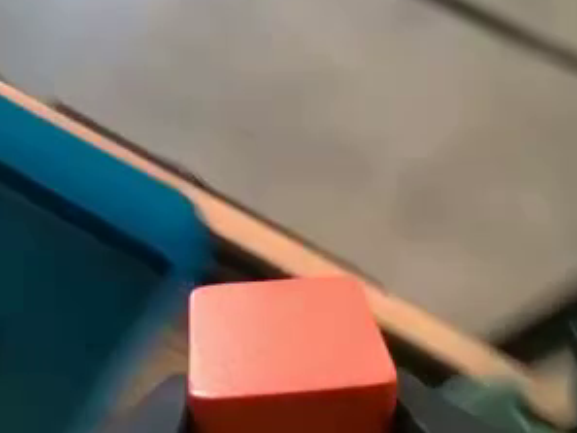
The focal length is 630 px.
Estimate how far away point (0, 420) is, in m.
0.263
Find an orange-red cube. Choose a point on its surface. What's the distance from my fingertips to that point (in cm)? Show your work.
Where the fingertips would meet: pixel (281, 398), depth ≈ 10.9 cm
Orange-red cube: pixel (286, 408), depth ≈ 8.7 cm
Forward = object depth - fingertip depth = 8.7 - 10.9 = -2.2 cm
Right of the fingertips ≈ -0.1 cm
Down from the fingertips ≈ -0.2 cm
Distance = √(forward² + right² + down²) = √((-2.2)² + (-0.1)² + (-0.2)²) = 2.2 cm
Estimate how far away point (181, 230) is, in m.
0.251
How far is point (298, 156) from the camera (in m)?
0.886
